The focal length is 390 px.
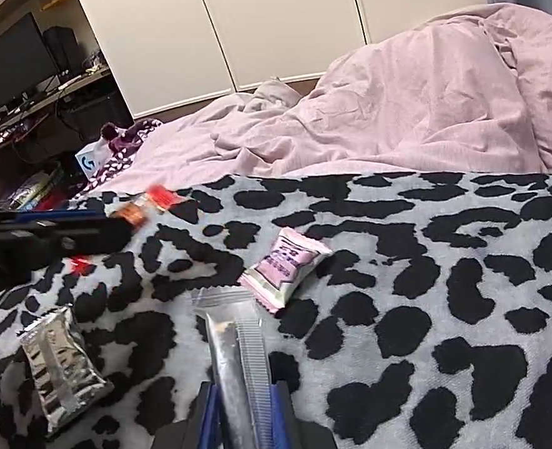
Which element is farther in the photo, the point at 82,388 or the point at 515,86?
the point at 515,86

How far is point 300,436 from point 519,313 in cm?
11.7

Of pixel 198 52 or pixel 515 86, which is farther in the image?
pixel 198 52

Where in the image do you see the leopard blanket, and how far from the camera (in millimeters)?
[527,321], 136 millimeters

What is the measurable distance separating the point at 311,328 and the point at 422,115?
55.8 centimetres

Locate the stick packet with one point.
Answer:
[243,414]

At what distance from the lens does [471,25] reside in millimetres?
716

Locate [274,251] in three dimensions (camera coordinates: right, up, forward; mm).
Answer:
(-1, -13, 190)

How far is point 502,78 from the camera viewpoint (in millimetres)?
568

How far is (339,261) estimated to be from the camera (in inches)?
7.62

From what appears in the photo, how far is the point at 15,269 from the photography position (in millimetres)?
113

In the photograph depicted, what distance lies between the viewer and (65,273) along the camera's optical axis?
0.844ft

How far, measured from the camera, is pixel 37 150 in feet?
7.280

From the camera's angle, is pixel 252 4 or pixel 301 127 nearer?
pixel 301 127

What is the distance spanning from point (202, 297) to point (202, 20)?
4.014 ft

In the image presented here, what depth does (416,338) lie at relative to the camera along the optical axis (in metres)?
0.147

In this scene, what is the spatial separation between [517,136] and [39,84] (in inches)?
87.43

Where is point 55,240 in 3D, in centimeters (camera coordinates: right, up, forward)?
(-9.0, -0.4, 14.0)

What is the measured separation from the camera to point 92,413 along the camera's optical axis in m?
0.150
